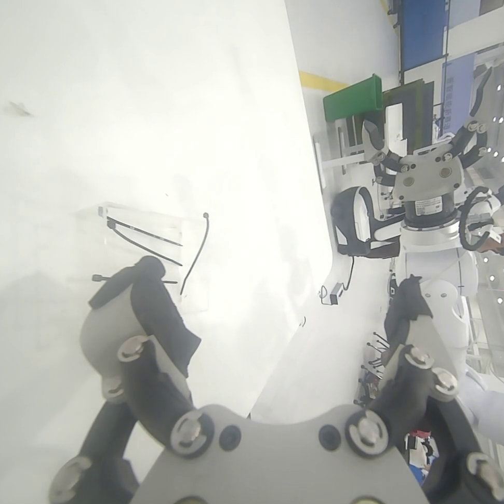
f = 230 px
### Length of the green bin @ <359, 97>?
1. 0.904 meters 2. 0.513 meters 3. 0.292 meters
2

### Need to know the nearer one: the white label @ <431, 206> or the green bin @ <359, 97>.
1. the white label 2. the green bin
1

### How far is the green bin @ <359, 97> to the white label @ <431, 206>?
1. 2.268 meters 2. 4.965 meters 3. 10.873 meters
1

